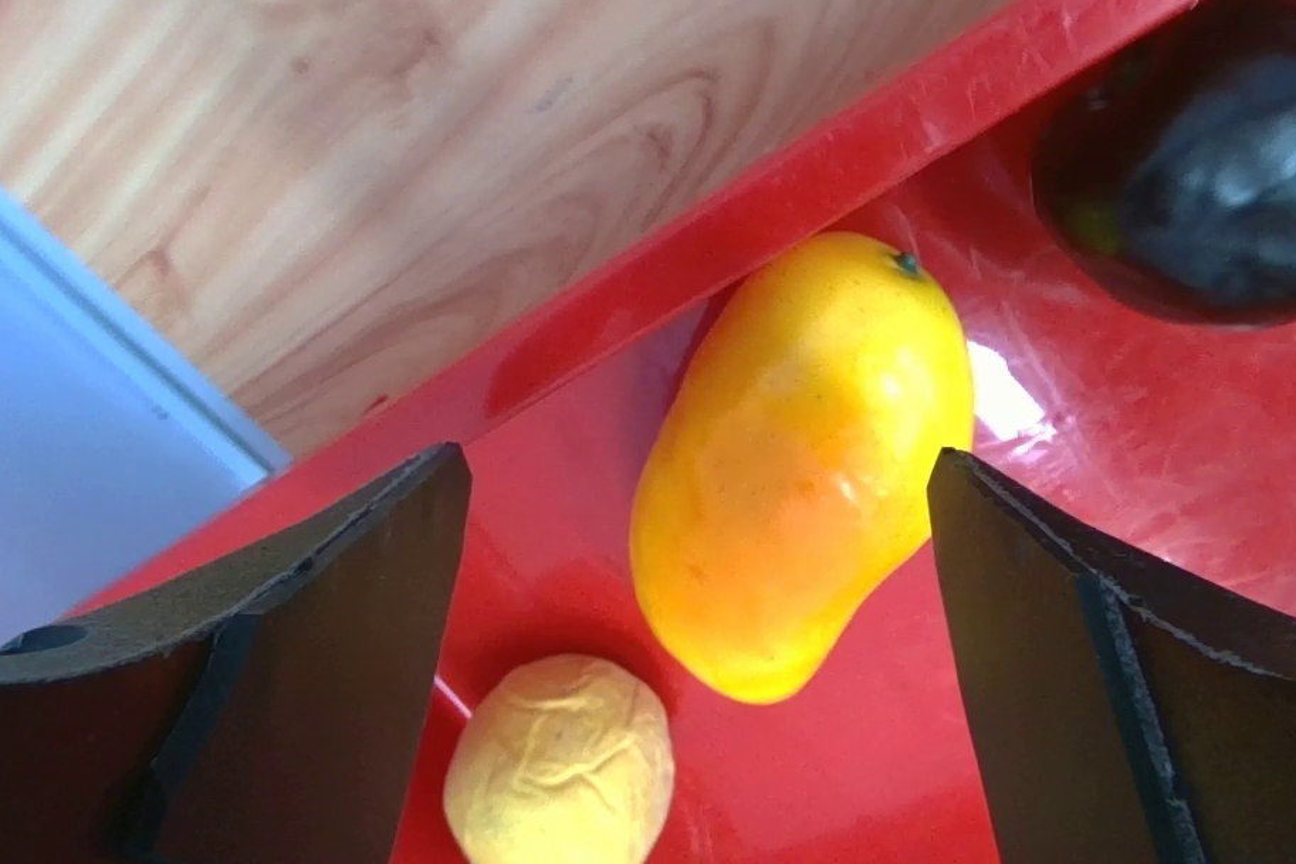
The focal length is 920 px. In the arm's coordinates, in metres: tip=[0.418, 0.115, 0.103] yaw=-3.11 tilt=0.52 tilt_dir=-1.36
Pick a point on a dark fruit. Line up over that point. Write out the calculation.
Dark fruit: at (1235, 152)
Going straight down, the gripper lands at: (726, 374)
Offset right in the picture ≈ 0.087 m
Offset up in the picture ≈ 0.049 m
Picture right, in the arm's axes = (cos(yaw), sin(yaw)) = (cos(-3.11), sin(-3.11)) = (-1.000, -0.032)
Picture up, in the arm's axes = (-sin(yaw), cos(yaw)) = (0.032, -1.000)
Move = offset right × picture right + offset up × picture up = 0.087 × (-1.000, -0.032) + 0.049 × (0.032, -1.000) = (-0.085, -0.052) m
Target = tip + move = (0.418, 0.115) + (-0.085, -0.052) = (0.333, 0.063) m
Length of the move = √((-0.085)² + (-0.052)²) = 0.100 m
Lined up before moving (within 0.02 m)? 0.100 ≥ 0.02, so no
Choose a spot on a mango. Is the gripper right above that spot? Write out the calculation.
Mango: at (804, 461)
Going straight down, the gripper lands at: (726, 374)
Offset right in the picture ≈ 0.018 m
Offset up in the picture ≈ -0.015 m
Picture right, in the arm's axes = (cos(yaw), sin(yaw)) = (cos(-3.11), sin(-3.11)) = (-1.000, -0.032)
Picture up, in the arm's axes = (-sin(yaw), cos(yaw)) = (0.032, -1.000)
Move = offset right × picture right + offset up × picture up = 0.018 × (-1.000, -0.032) + (-0.015) × (0.032, -1.000) = (-0.018, 0.014) m
Target = tip + move = (0.418, 0.115) + (-0.018, 0.014) = (0.400, 0.129) m
Length of the move = √((-0.018)² + 0.014²) = 0.023 m
Lined up (within 0.02 m)? 0.023 ≥ 0.02, so no
